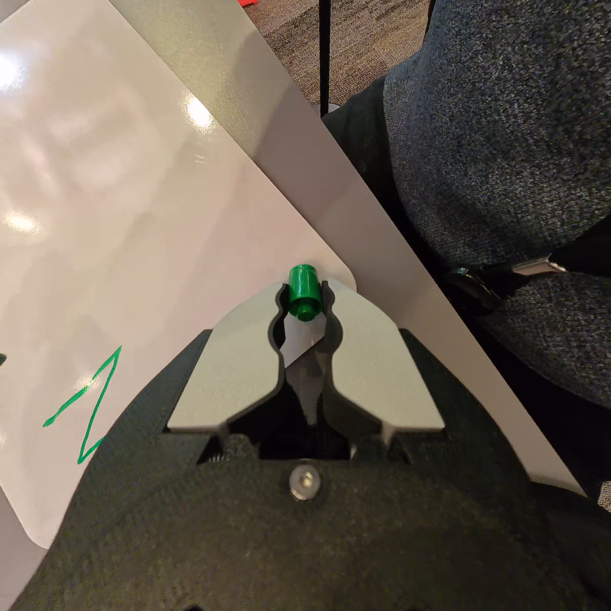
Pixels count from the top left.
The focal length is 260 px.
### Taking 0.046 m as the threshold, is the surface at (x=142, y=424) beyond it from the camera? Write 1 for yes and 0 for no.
1

